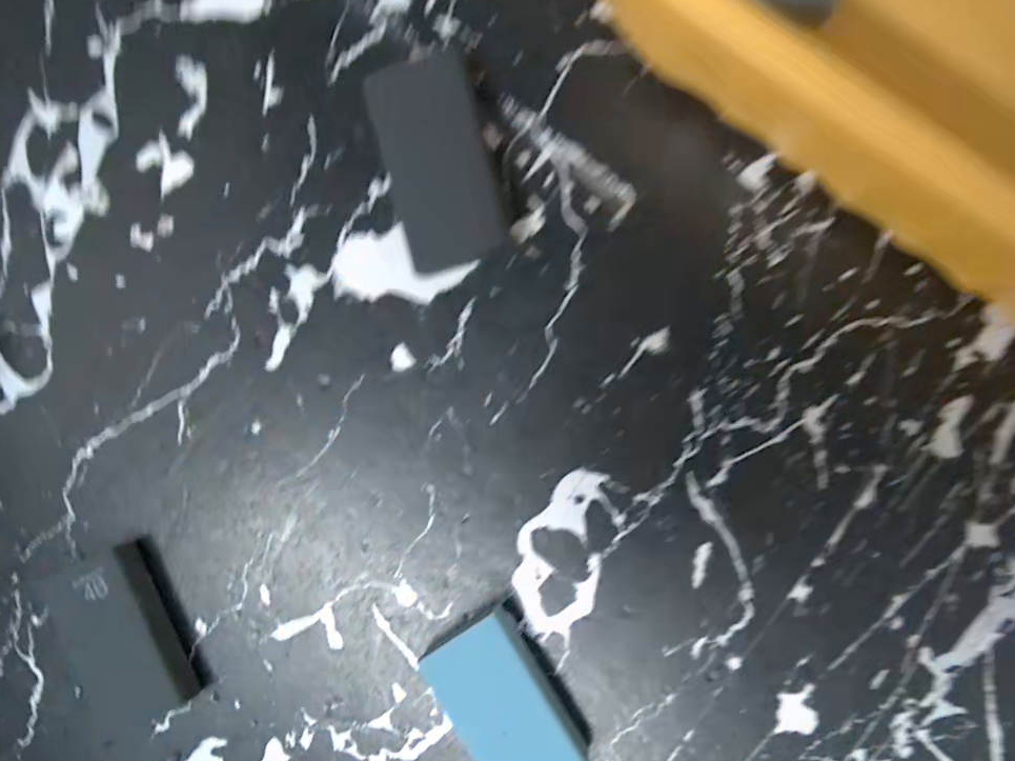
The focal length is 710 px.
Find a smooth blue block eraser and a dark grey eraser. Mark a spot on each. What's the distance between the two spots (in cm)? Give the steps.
Smooth blue block eraser: at (523, 740), depth ≈ 17.7 cm
Dark grey eraser: at (418, 95), depth ≈ 16.5 cm
Difference in the image plane ≈ 14.7 cm
Depth difference = 17.7 - 16.5 = 1.2 cm
Distance = √(difference in the image plane² + depth difference²) = √(14.7² + 1.2²) = 14.7 cm
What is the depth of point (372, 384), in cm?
18.2
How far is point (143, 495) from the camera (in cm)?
19.1
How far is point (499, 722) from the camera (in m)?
0.18
